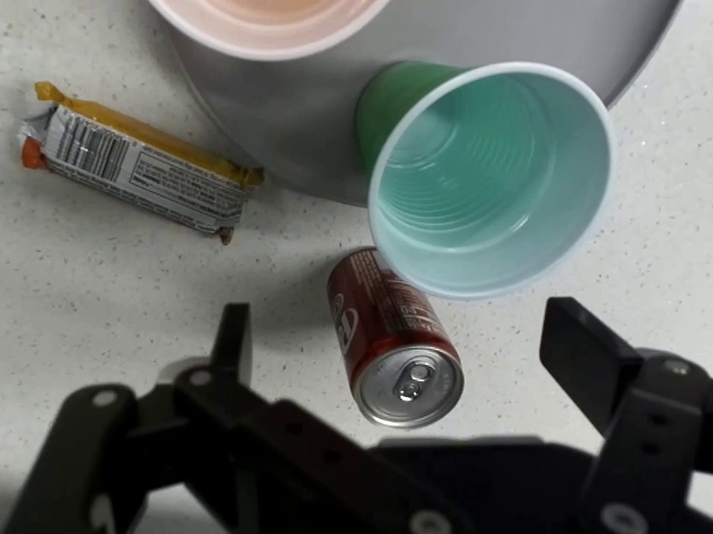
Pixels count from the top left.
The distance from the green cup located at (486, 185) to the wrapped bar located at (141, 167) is 175 mm.
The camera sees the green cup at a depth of 262 mm.
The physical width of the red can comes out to 53 mm.
